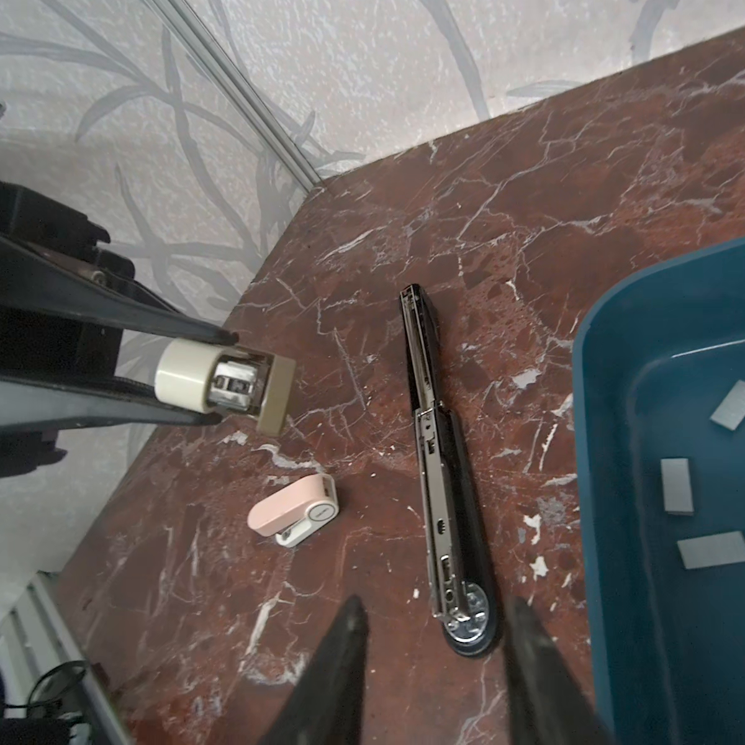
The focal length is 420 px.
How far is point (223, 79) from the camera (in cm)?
69.7
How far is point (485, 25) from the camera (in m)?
0.511
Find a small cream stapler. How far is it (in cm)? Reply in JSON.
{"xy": [220, 387], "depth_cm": 14.0}
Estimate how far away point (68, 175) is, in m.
0.572
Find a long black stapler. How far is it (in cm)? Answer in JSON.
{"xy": [445, 464], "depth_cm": 28.1}
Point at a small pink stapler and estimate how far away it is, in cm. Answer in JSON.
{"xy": [293, 510], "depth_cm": 32.4}
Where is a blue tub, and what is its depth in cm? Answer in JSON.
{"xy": [597, 419], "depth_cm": 21.6}
